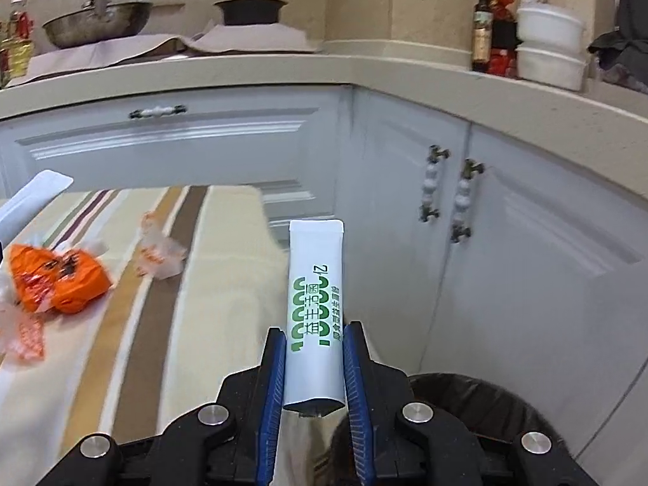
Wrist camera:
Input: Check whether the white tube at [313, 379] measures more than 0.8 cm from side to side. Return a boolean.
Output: True
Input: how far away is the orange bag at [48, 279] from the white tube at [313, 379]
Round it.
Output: 0.25 m
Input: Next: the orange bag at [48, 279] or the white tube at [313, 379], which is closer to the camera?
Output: The white tube
